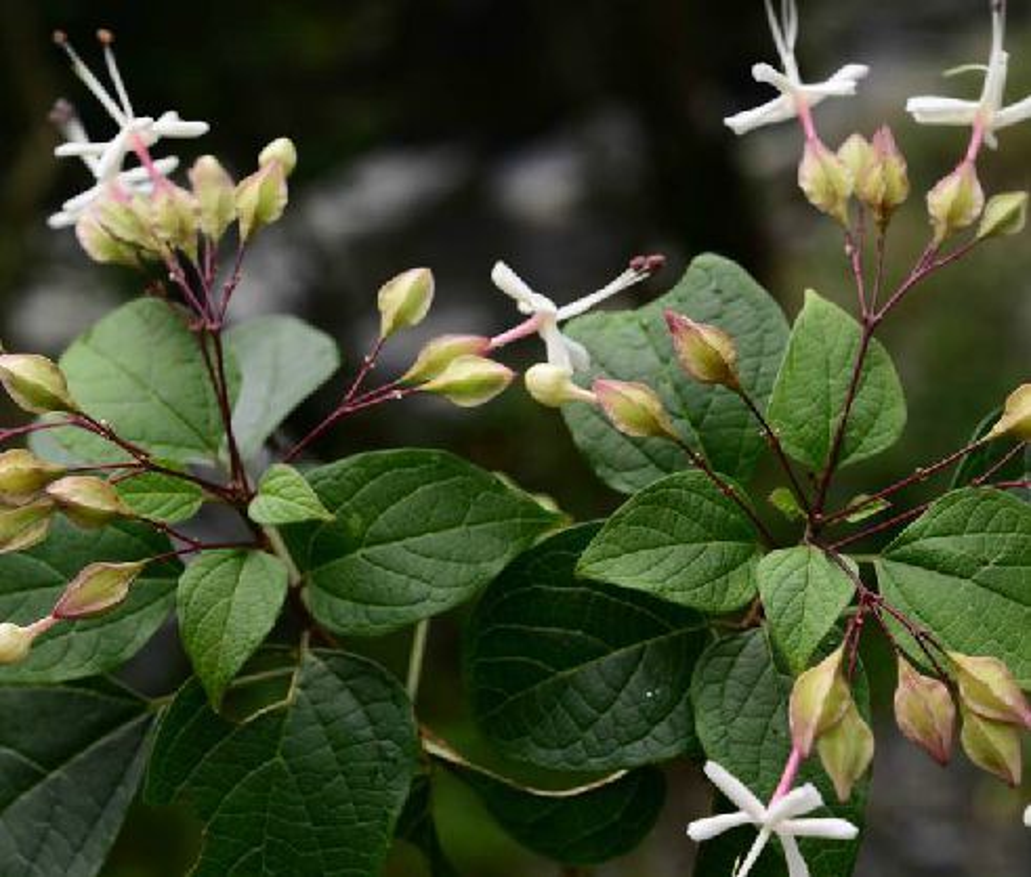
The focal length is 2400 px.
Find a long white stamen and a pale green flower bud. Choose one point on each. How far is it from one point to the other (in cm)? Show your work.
Long white stamen: at (91, 80), depth ≈ 36.4 cm
Pale green flower bud: at (924, 712), depth ≈ 30.5 cm
Difference in the image plane ≈ 14.7 cm
Depth difference = 36.4 − 30.5 = 5.9 cm
Straight-line distance = √(difference in the image plane² + depth difference²) = √(14.7² + 5.9²) = 15.8 cm
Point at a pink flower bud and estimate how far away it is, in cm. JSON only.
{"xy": [635, 410], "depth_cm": 32.9}
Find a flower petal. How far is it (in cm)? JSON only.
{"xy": [819, 829], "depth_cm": 29.9}
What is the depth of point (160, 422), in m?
0.374
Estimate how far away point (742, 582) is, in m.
0.325
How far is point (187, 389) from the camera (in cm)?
37.6
